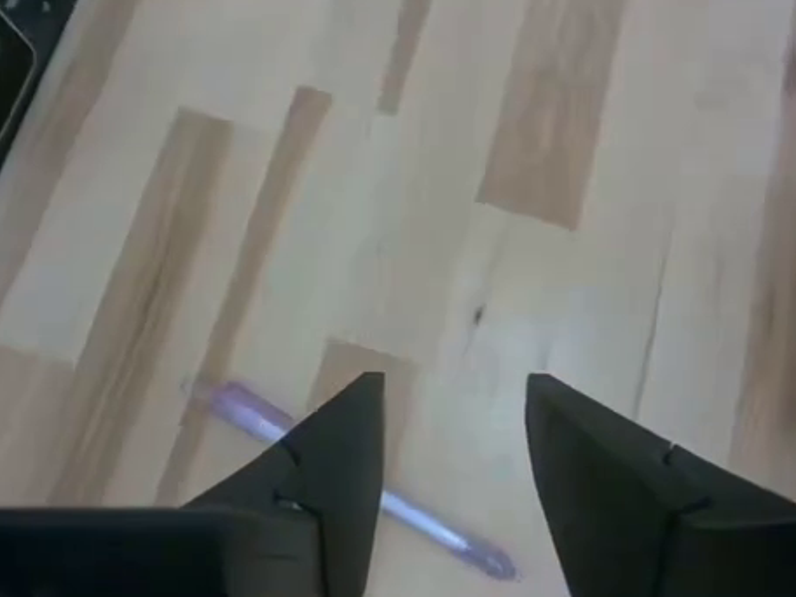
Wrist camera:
The straight-line distance between the gripper tips and the thin purple pen is 13.2 centimeters.
